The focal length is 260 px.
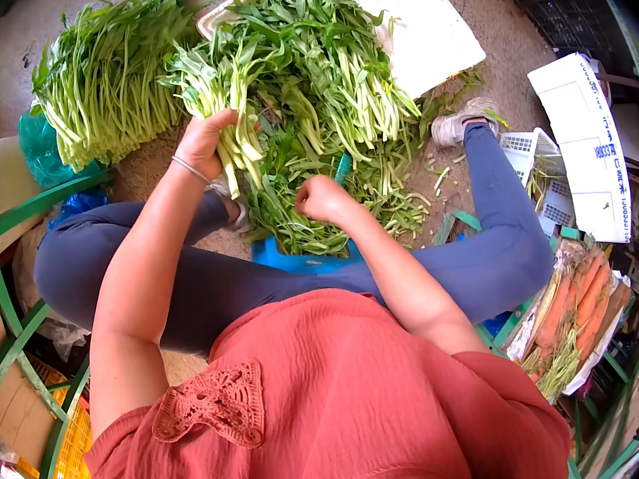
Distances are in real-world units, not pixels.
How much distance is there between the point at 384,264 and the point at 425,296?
7.0 cm

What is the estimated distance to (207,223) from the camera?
440mm

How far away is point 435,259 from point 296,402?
0.287 m

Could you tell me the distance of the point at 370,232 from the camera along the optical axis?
1.102ft

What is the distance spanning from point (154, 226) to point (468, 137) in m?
0.626

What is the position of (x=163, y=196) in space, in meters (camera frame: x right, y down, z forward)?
(-0.165, -0.047, 0.234)

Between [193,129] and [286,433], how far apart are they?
32.2 centimetres

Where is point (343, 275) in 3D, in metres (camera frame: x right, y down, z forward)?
(0.039, 0.058, 0.415)

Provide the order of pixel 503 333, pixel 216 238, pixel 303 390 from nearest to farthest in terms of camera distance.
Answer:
pixel 303 390, pixel 503 333, pixel 216 238

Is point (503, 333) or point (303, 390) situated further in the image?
point (503, 333)

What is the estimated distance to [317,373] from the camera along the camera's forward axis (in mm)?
202

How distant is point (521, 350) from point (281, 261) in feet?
1.764

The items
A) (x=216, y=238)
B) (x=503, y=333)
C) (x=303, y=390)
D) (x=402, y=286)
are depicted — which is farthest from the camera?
(x=216, y=238)

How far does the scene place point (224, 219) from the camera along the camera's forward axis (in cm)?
48.0

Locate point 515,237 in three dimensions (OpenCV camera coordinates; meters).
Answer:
(0.313, -0.008, 0.321)

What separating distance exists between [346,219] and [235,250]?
38.1 centimetres

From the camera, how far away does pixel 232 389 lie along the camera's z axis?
0.164 metres

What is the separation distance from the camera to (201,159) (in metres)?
0.261

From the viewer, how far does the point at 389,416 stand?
0.132 metres

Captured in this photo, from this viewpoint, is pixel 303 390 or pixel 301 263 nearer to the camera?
pixel 303 390

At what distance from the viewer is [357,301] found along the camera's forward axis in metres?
0.289

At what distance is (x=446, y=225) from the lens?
0.673 m
